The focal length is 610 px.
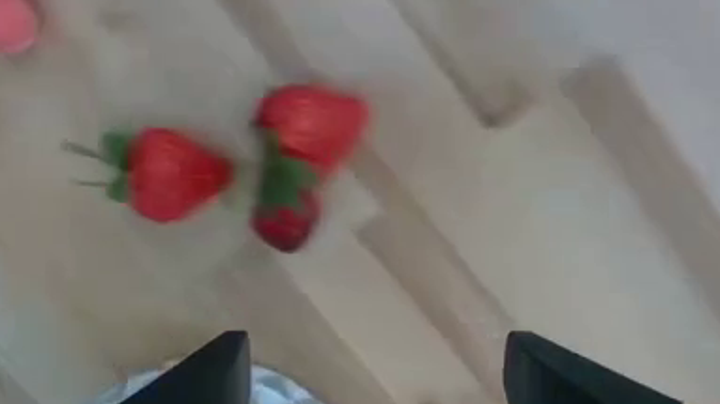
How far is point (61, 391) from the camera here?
0.259 metres

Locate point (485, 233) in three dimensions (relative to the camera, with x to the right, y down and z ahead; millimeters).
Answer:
(43, 11, 214)

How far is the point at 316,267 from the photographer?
8.92 inches

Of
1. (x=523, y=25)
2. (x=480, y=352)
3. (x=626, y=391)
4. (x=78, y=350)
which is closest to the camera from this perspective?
(x=626, y=391)

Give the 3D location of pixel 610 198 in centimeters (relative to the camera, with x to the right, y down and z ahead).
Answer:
(8.2, -0.1, 20.5)

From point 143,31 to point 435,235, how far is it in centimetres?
12.3

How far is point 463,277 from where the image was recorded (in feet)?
0.720

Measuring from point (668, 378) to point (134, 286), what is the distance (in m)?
0.204

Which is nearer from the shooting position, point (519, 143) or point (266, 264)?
point (519, 143)

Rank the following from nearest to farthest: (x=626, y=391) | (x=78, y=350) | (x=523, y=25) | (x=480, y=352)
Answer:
(x=626, y=391) < (x=523, y=25) < (x=480, y=352) < (x=78, y=350)

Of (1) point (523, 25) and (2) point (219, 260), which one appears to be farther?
(2) point (219, 260)

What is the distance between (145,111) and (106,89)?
0.017 m

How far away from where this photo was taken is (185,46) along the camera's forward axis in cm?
21.2

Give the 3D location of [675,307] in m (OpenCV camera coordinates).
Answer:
(0.108, 0.036, 0.212)

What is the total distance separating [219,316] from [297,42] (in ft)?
0.355

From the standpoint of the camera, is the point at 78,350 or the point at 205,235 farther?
the point at 78,350

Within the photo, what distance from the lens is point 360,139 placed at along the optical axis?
0.212 metres

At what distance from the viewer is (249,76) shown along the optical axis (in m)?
0.212

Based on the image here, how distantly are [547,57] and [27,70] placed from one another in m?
0.182

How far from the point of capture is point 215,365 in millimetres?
87

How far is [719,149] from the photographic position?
19.7cm

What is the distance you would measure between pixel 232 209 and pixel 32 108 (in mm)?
84

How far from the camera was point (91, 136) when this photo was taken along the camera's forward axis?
0.226 meters
